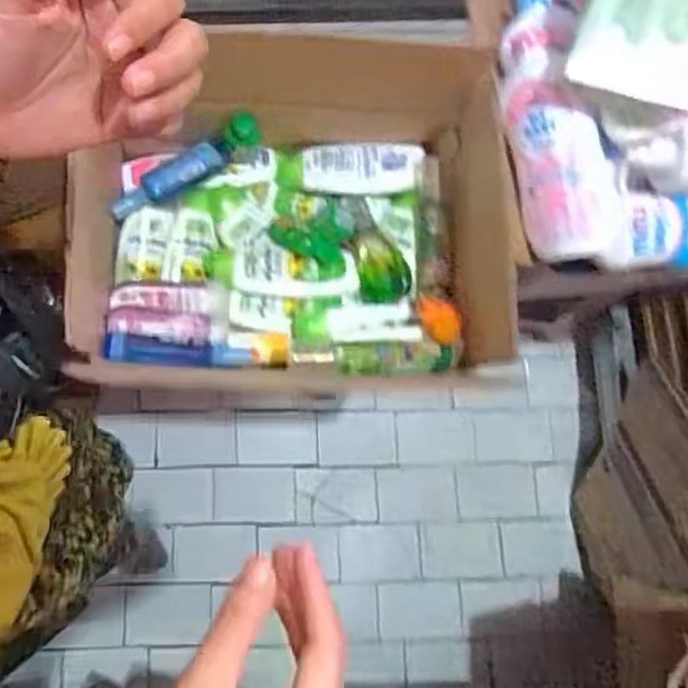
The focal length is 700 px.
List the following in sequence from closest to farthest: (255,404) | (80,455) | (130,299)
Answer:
(130,299) < (80,455) < (255,404)

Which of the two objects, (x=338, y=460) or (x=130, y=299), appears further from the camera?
(x=338, y=460)

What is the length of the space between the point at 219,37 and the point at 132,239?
0.916 ft

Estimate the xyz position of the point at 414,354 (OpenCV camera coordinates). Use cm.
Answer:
(6.6, 0.5, 71.3)

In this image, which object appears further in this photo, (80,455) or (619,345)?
(619,345)

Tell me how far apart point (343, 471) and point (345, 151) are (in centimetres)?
70.1

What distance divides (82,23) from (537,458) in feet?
4.090

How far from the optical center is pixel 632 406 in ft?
4.165

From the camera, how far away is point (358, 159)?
79.0 centimetres

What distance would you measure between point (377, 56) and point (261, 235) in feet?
0.826

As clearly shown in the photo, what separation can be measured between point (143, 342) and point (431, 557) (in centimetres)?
82.3

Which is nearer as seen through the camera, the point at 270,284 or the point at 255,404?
the point at 270,284

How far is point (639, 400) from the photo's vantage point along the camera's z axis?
1255 mm

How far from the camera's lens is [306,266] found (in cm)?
78.1

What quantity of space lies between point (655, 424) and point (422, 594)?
19.38 inches

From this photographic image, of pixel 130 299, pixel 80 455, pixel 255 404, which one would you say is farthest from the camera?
pixel 255 404

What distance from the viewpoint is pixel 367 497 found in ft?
4.412

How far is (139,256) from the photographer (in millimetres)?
774

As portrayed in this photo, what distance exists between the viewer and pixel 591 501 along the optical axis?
1311mm

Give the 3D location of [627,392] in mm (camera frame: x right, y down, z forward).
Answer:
(470, 69, 1272)

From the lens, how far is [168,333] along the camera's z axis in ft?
2.360

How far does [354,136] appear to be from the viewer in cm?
79.2

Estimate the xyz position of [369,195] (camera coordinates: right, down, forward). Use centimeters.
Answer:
(2.8, -17.6, 80.3)
